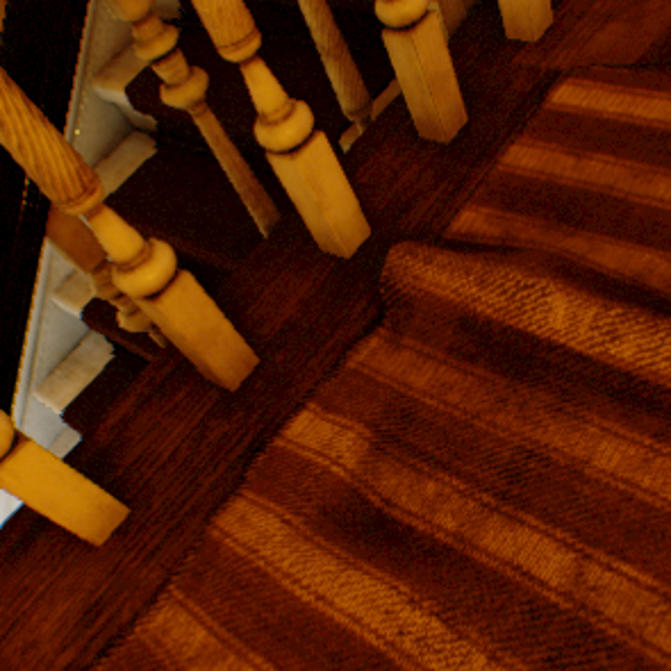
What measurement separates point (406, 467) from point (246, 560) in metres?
0.26

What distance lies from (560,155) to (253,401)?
28.3 inches

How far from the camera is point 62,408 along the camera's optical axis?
3.08 meters

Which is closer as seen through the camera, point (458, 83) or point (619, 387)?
point (619, 387)

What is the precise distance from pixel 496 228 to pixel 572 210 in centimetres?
13

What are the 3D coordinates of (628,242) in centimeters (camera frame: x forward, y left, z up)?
(116, -48, 15)

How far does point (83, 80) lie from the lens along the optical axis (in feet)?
9.99

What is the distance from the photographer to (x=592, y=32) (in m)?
1.61

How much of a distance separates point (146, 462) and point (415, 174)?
0.77 meters

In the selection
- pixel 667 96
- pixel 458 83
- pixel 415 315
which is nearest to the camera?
pixel 415 315

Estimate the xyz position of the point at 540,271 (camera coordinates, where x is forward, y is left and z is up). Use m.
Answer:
(1.11, -0.32, 0.09)

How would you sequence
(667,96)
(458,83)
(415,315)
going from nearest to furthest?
(415,315)
(667,96)
(458,83)

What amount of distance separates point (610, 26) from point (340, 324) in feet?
2.95

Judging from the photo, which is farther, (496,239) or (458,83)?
(458,83)

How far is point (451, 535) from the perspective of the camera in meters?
0.96

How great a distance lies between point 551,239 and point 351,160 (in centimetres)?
59

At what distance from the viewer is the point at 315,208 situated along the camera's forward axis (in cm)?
138

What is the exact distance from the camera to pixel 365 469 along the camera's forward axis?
1.08m

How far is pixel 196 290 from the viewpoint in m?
1.23

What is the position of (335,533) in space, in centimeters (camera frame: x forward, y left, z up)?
(103, 0, -29)

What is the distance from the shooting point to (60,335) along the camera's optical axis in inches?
127

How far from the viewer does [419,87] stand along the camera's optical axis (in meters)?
1.49

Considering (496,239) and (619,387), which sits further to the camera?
(496,239)
